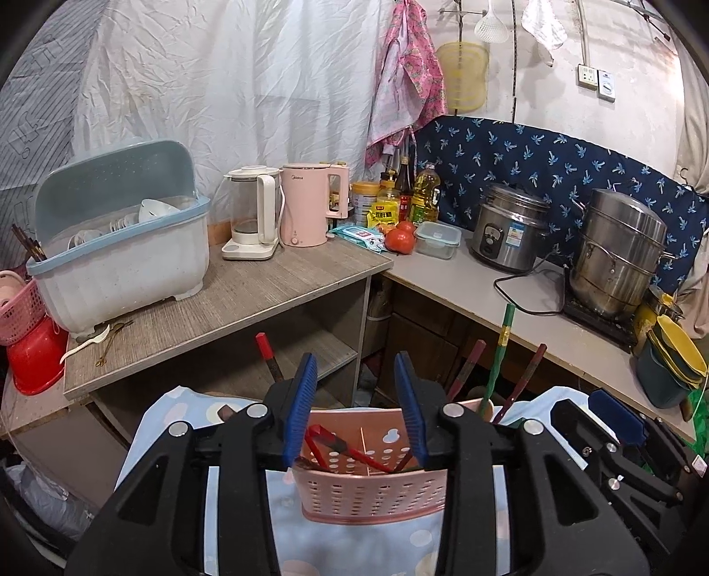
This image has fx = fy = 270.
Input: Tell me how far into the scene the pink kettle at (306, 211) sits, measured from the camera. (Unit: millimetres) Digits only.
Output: 720
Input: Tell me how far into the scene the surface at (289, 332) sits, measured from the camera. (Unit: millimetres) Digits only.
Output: 948
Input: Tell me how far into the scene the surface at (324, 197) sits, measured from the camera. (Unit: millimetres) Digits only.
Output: 735
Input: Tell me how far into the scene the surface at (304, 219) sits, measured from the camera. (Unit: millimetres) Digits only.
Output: 731
